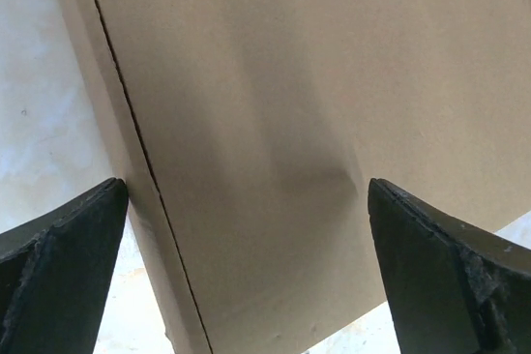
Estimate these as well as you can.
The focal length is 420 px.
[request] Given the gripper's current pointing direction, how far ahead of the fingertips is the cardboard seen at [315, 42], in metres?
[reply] ~0.043 m
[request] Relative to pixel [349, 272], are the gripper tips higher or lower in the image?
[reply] higher
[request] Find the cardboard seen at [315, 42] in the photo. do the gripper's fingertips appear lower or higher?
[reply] lower
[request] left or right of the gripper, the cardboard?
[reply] right
